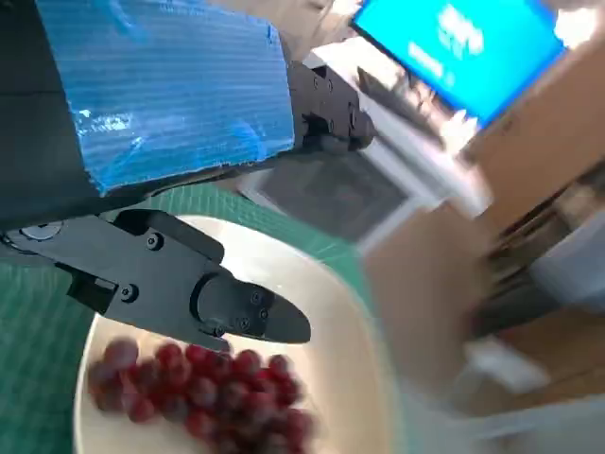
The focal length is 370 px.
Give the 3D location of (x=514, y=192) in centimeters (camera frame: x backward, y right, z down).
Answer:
(-259.2, 150.3, -26.0)

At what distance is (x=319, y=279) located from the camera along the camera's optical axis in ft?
1.176

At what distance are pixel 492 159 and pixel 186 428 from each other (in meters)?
2.888

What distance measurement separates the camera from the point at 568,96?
2.436m

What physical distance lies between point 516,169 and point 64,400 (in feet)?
9.615

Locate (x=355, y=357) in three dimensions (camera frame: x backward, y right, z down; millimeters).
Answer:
(-332, 49, 114)

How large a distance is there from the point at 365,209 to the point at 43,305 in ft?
4.005

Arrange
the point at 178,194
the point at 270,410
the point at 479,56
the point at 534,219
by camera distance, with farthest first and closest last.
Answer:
the point at 534,219 > the point at 479,56 > the point at 178,194 > the point at 270,410

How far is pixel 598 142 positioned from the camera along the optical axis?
7.748ft

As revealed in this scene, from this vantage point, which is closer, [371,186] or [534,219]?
[371,186]

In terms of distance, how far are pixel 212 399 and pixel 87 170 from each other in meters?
0.222

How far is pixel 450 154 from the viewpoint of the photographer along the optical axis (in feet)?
3.909

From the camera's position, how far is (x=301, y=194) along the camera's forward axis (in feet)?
4.594

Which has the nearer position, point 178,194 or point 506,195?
point 178,194

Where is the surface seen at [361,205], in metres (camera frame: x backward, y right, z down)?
(-1.383, 0.224, -0.088)

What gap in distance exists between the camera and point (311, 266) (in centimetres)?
35.6

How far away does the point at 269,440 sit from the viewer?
0.228m

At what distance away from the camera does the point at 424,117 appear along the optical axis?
1261mm

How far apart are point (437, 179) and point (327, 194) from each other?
420mm

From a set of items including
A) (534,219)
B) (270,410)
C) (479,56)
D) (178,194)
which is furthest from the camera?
(534,219)

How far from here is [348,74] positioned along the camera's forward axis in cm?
109.7

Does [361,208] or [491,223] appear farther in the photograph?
[491,223]

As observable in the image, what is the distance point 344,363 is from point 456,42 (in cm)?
106.2
